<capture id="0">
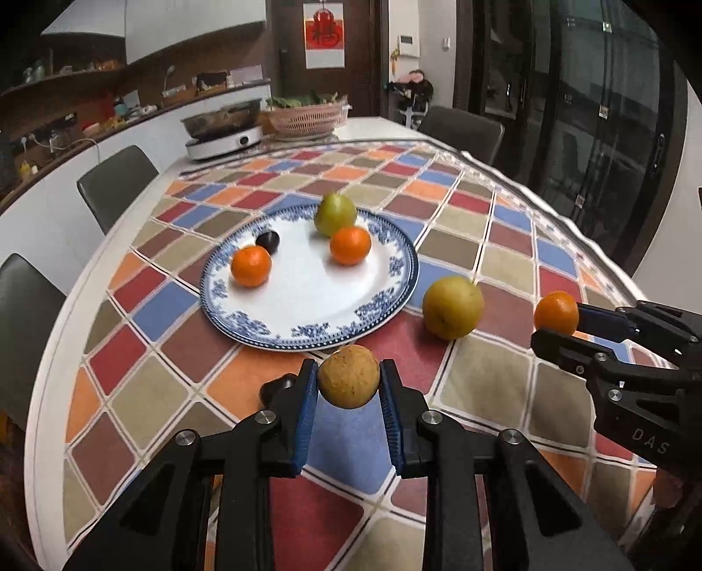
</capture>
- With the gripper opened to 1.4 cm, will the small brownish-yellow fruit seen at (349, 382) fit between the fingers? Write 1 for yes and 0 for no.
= 0
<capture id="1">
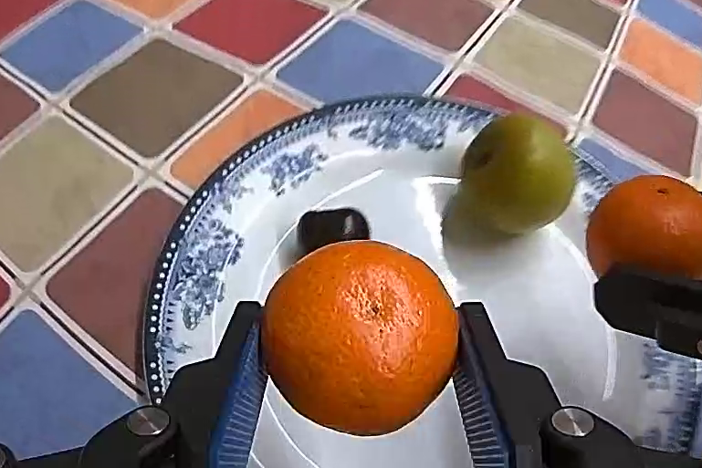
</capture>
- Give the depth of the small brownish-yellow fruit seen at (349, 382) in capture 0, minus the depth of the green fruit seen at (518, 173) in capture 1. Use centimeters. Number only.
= -10.2
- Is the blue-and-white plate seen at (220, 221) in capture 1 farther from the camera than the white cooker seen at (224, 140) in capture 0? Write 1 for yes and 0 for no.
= 0
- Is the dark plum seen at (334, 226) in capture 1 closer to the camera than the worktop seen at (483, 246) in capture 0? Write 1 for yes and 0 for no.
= 1
